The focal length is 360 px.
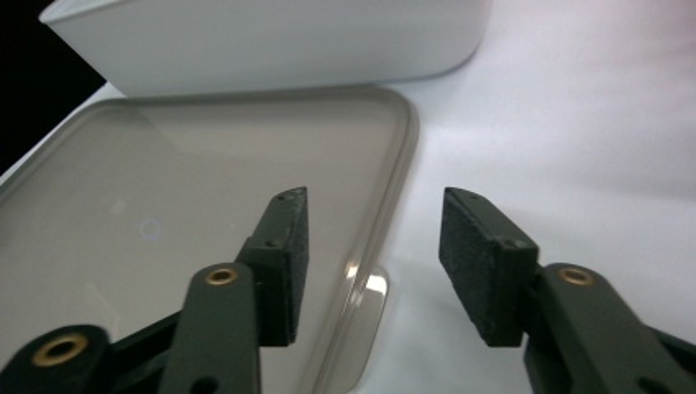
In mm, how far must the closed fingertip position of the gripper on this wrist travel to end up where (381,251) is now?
27

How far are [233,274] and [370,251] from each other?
7.4cm

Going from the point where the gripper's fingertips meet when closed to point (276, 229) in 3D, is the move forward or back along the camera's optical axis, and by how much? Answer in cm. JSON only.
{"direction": "back", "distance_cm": 3.1}

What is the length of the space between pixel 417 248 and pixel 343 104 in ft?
0.33

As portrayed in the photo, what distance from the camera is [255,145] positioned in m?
0.21

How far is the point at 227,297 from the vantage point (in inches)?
2.50

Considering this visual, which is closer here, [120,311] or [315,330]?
[315,330]

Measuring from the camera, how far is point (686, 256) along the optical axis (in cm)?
10.2

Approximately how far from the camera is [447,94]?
0.18 meters

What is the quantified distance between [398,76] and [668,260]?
13.7 cm

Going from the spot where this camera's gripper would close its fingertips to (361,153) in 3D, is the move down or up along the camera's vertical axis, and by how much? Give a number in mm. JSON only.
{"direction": "up", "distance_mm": 30}

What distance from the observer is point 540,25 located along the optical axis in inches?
7.32

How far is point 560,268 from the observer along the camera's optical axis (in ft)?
0.23

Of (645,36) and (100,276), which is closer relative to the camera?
(645,36)

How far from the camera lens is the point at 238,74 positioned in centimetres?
22.8

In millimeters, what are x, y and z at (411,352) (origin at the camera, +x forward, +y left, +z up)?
(112, -20, -49)

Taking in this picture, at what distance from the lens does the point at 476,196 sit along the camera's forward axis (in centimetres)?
9.6

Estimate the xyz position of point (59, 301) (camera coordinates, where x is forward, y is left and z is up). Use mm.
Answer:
(184, 149, -54)

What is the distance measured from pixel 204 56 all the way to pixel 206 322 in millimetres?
209

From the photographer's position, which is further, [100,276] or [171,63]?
[171,63]

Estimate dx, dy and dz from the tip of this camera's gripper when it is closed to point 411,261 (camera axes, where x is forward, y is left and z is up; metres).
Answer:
(0.018, -0.015, -0.015)

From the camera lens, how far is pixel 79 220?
0.23 metres

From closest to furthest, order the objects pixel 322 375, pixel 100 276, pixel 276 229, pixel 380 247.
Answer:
pixel 276 229
pixel 322 375
pixel 380 247
pixel 100 276

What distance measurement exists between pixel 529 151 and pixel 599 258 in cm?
4.9

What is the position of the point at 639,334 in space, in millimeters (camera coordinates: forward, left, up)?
(55, -45, -21)

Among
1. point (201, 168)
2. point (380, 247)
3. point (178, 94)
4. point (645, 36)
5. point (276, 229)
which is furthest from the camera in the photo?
point (178, 94)

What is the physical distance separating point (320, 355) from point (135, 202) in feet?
0.54
